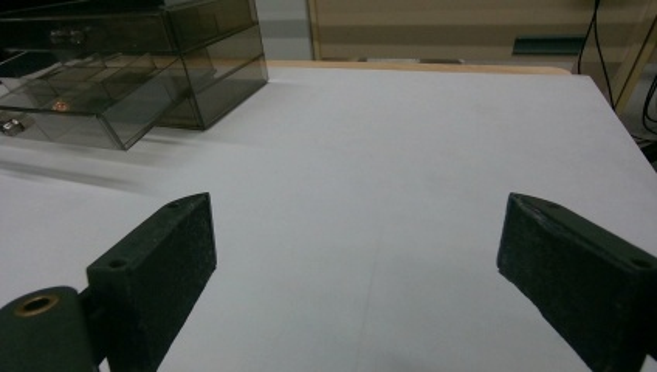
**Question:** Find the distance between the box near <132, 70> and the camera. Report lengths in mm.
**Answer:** roughly 294 millimeters

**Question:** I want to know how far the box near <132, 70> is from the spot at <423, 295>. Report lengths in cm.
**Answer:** roughly 29.8 centimeters

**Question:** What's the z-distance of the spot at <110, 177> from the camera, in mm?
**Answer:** roughly 264 millimeters

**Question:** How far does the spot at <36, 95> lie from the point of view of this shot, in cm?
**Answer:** roughly 34.3 centimeters

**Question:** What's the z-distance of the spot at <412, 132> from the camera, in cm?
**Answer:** roughly 28.1 centimeters

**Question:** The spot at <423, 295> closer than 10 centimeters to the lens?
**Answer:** no

